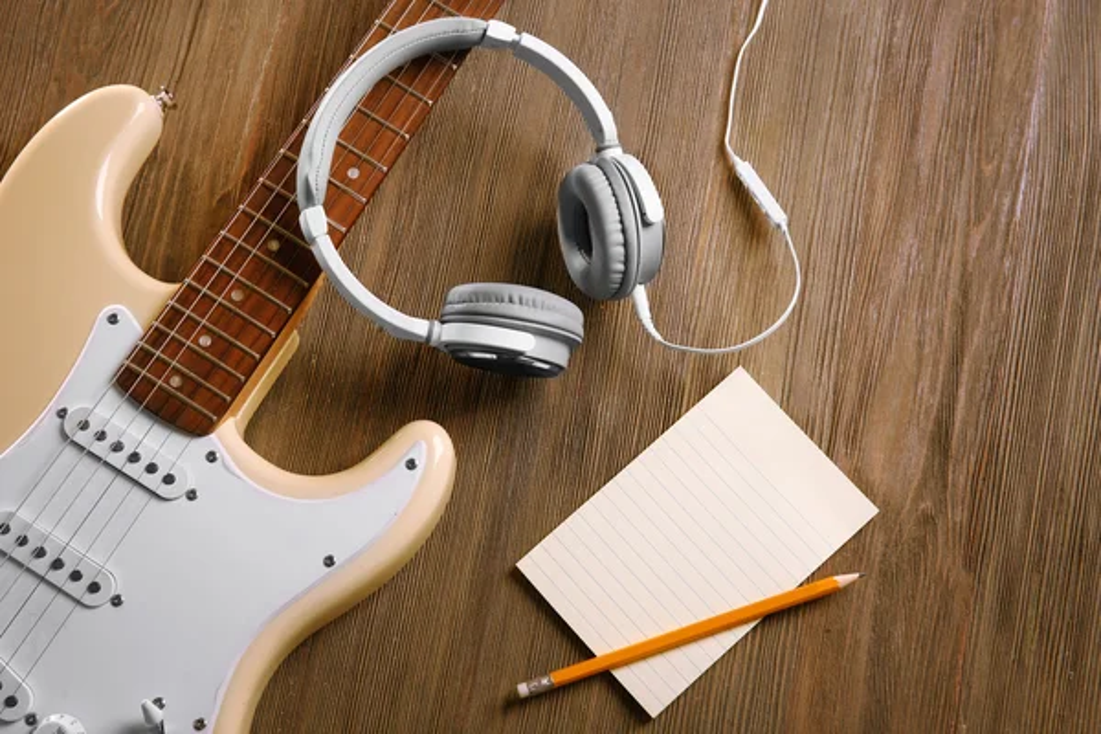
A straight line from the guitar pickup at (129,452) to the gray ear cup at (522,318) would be 20.9cm long.
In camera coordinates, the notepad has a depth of 85.1cm.
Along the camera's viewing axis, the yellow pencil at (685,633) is 83.8cm out.
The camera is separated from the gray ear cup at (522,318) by 77.3cm.
